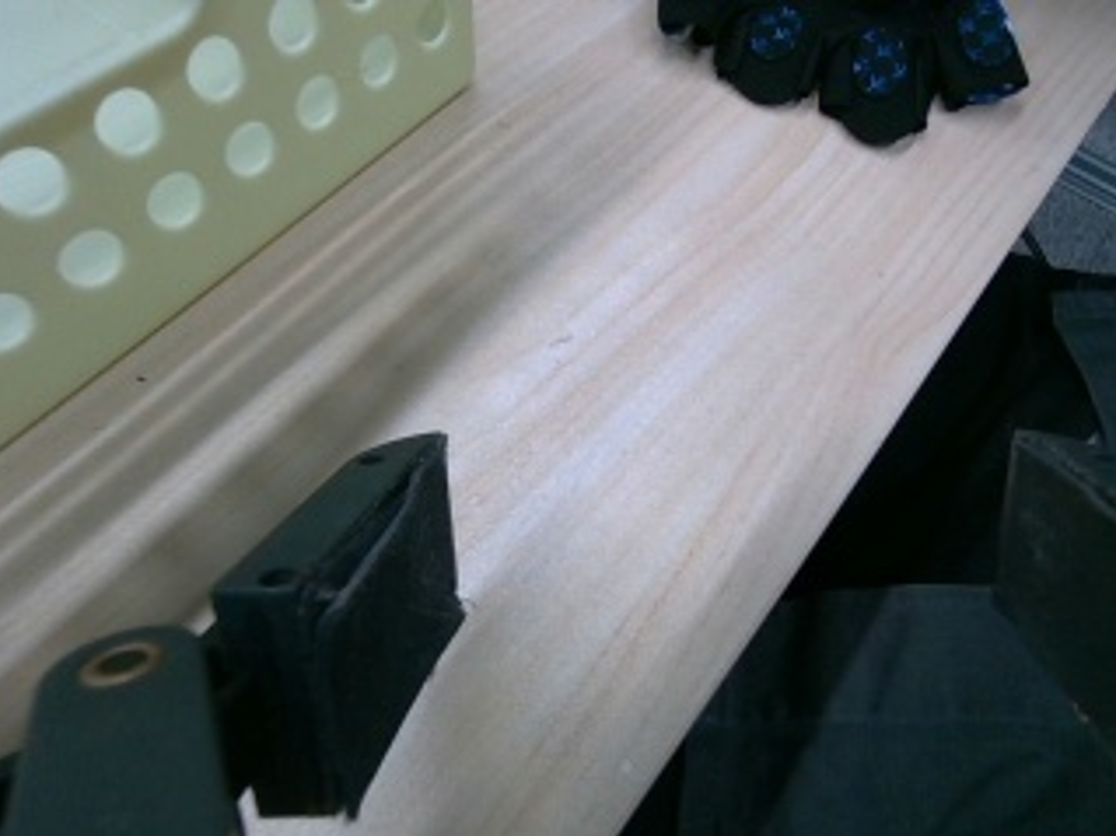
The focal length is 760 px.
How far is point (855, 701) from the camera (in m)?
0.20
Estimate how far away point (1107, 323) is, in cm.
26.7
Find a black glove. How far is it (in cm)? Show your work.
Position in the image: (886, 54)
Edges: (718, 71), (1023, 71)
Apparent size = 1023 - 718 = 305 px
True size ≈ 7.3 cm
Distance = focal length * true size / apparent size = 760 * 7.3 / 305 = 18.2 cm
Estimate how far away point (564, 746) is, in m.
0.11
